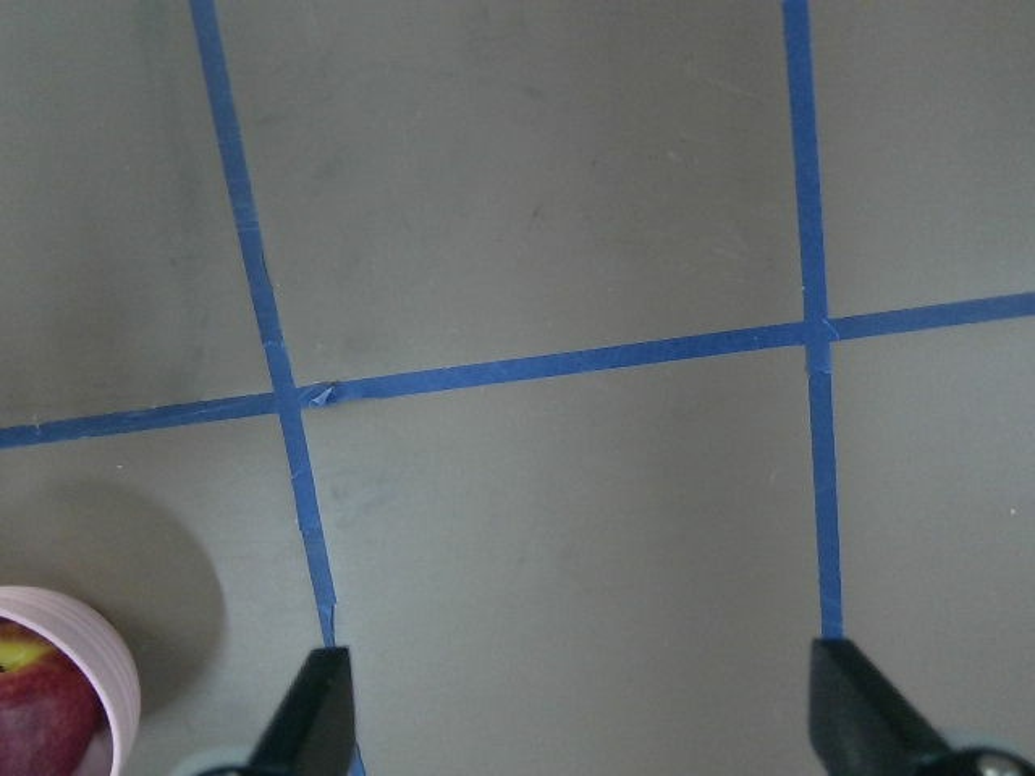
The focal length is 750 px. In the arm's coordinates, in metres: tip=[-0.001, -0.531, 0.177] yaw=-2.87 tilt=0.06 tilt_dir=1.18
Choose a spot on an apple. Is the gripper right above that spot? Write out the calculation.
Apple: pixel (52, 715)
Spot straight below the gripper: (564, 459)
Gap right in the image ≈ -0.221 m
Gap up in the image ≈ -0.100 m
Image right, in the arm's axes = (cos(yaw), sin(yaw)) = (cos(-2.87), sin(-2.87)) = (-0.963, -0.268)
Image up, in the arm's axes = (-sin(yaw), cos(yaw)) = (0.268, -0.963)
Move = gap right × image right + gap up × image up = -0.221 × (-0.963, -0.268) + (-0.100) × (0.268, -0.963) = (0.186, 0.156) m
Goal = tip + move = (-0.001, -0.531) + (0.186, 0.156) = (0.185, -0.375) m
Distance to move = √(0.186² + 0.156²) = 0.243 m
Lined up (within 0.02 m)? 0.243 ≥ 0.02, so no
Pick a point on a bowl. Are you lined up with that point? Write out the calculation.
Bowl: pixel (49, 613)
Spot straight below the gripper: (564, 459)
Gap right in the image ≈ -0.225 m
Gap up in the image ≈ -0.059 m
Image right, in the arm's axes = (cos(yaw), sin(yaw)) = (cos(-2.87), sin(-2.87)) = (-0.963, -0.268)
Image up, in the arm's axes = (-sin(yaw), cos(yaw)) = (0.268, -0.963)
Move = gap right × image right + gap up × image up = -0.225 × (-0.963, -0.268) + (-0.059) × (0.268, -0.963) = (0.201, 0.117) m
Goal = tip + move = (-0.001, -0.531) + (0.201, 0.117) = (0.200, -0.414) m
Distance to move = √(0.201² + 0.117²) = 0.233 m
Lined up (within 0.02 m)? 0.233 ≥ 0.02, so no
